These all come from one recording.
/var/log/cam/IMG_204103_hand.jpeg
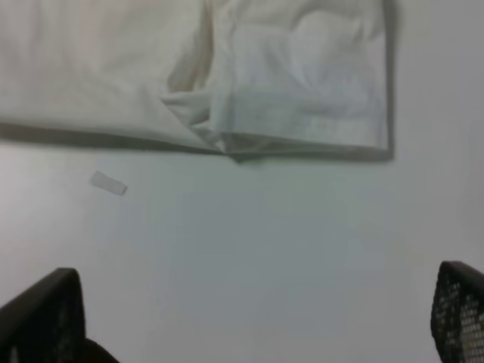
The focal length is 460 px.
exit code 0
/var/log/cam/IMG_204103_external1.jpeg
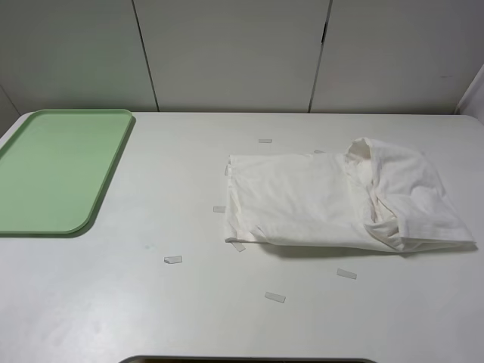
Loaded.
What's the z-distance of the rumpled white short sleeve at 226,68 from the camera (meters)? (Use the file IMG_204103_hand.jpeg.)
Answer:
0.361 meters
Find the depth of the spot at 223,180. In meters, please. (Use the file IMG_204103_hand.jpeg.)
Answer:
0.387 meters
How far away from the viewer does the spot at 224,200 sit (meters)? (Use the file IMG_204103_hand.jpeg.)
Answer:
0.383 meters
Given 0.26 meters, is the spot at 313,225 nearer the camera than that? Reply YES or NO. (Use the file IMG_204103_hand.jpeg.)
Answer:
NO
